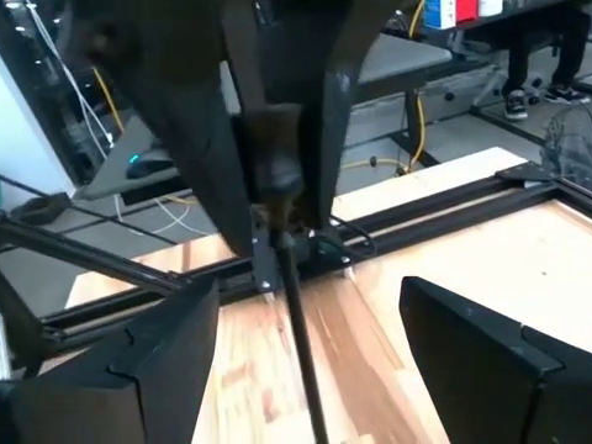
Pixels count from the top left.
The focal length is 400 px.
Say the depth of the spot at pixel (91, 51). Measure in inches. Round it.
3

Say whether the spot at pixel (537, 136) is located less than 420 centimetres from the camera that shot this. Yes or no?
yes

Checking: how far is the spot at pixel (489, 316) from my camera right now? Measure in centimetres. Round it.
8

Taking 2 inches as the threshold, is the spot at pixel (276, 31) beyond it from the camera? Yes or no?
yes

